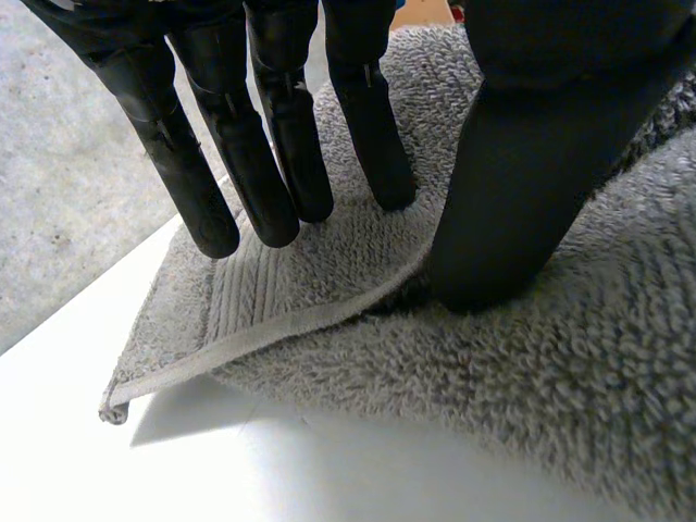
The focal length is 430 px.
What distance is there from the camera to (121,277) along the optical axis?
1.816ft

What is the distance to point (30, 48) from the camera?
23.86 inches

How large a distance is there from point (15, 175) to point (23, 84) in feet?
0.443

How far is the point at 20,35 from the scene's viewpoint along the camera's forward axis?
599mm

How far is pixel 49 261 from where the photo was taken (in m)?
0.581

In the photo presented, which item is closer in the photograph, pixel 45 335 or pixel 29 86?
pixel 45 335

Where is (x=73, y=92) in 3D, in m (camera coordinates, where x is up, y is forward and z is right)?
(0.261, 0.641, -0.418)

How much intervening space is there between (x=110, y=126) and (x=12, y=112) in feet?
0.418

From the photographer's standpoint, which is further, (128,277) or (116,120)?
(116,120)

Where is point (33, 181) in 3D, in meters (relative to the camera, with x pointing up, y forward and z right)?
(0.115, 0.582, -0.435)

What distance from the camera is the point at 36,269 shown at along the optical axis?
0.568m

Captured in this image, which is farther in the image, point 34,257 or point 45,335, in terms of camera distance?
point 34,257

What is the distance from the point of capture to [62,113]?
2.049ft

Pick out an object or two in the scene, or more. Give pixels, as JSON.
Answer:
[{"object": "hem", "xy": [273, 332]}]

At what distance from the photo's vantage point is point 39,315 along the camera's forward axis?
56.1 cm

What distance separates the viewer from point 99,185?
2.128 ft

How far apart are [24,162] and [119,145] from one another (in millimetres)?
139

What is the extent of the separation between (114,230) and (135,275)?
6.81 inches
